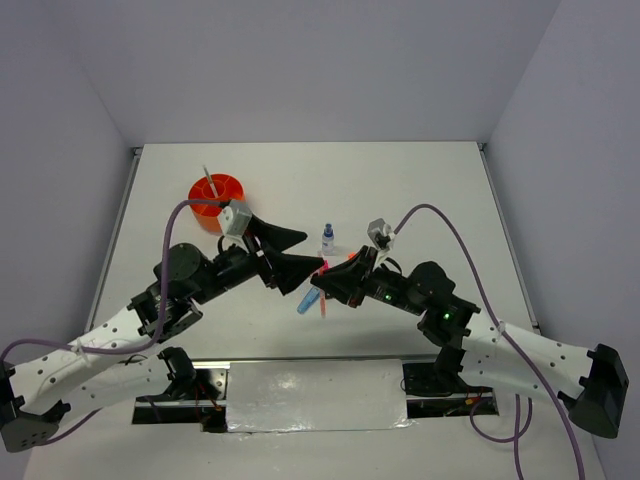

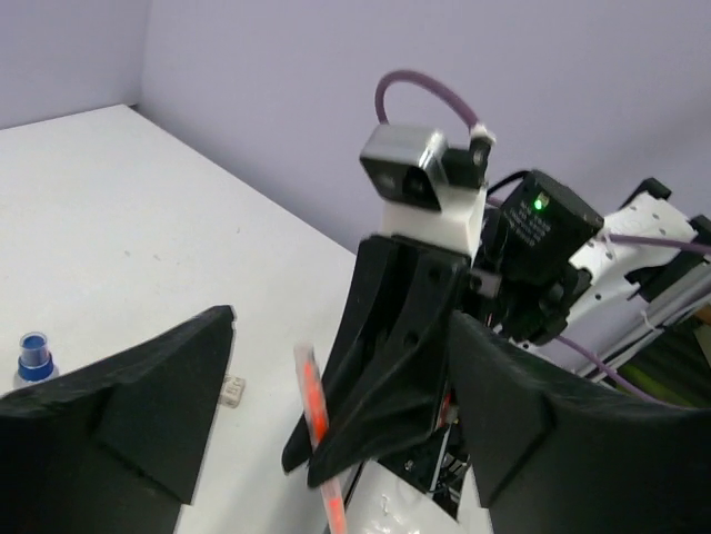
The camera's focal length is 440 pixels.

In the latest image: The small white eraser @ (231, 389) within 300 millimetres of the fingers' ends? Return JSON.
{"answer": false}
